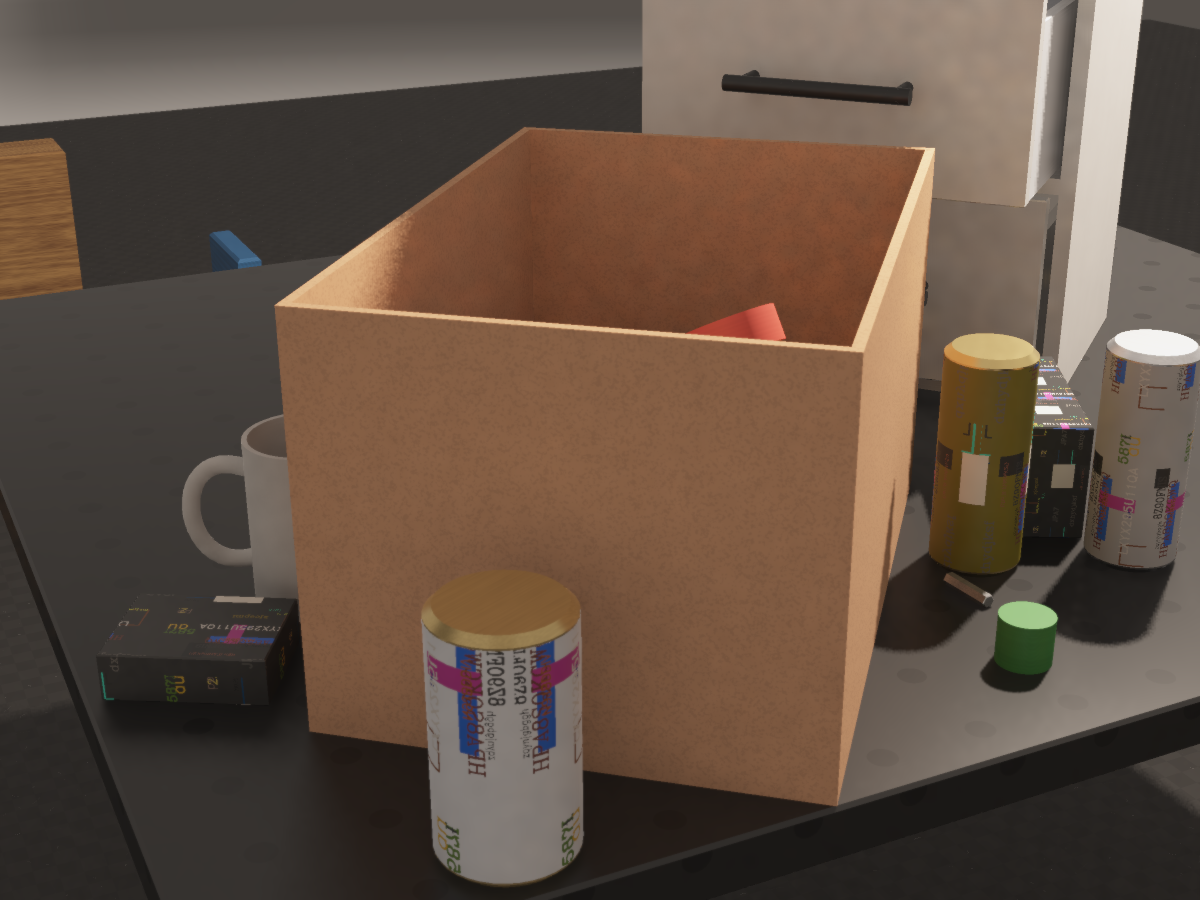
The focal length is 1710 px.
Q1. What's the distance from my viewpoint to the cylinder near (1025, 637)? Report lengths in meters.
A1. 0.882

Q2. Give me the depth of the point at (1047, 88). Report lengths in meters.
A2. 1.121

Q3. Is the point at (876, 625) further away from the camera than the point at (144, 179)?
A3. No

